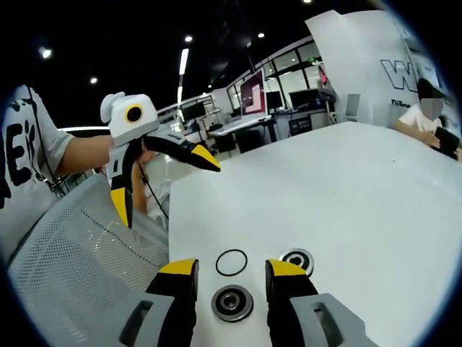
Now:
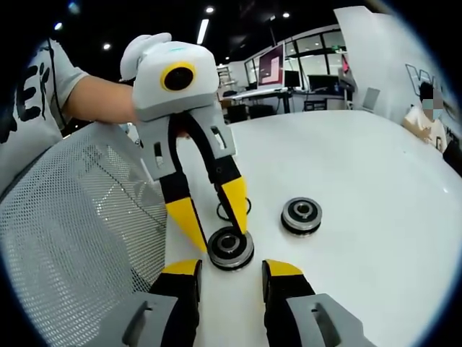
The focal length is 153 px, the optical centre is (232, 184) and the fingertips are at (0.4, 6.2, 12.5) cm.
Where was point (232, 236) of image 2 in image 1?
[232, 295]
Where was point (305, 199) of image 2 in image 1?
[297, 248]
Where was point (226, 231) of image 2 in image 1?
[226, 291]
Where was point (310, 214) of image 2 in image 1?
[303, 264]
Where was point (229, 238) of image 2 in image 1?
[230, 297]
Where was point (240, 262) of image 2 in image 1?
[242, 315]
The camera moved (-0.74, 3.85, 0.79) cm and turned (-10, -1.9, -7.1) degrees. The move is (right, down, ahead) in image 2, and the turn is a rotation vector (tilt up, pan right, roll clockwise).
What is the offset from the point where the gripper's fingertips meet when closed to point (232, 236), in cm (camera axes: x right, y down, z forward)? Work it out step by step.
In image 1: (232, 295)
Lens distortion: too large to triangulate
Depth ≈ 13.3 cm
Right of the camera ≈ 0.0 cm
Down from the camera ≈ 4.7 cm
Offset = (right, down, depth) - fingertips = (0.0, 4.7, 13.3) - (0.4, 6.2, 12.5) = (-0.4, -1.5, 0.8) cm
Between the fingers? maybe
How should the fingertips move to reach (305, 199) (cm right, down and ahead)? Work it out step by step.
In image 1: (297, 248)
Lens distortion: too large to triangulate
Depth ≈ 15.3 cm
Right of the camera ≈ 8.0 cm
Down from the camera ≈ 1.6 cm
Offset = (right, down, depth) - fingertips = (8.0, 1.6, 15.3) - (0.4, 6.2, 12.5) = (7.6, -4.6, 2.8) cm
Between the fingers? no
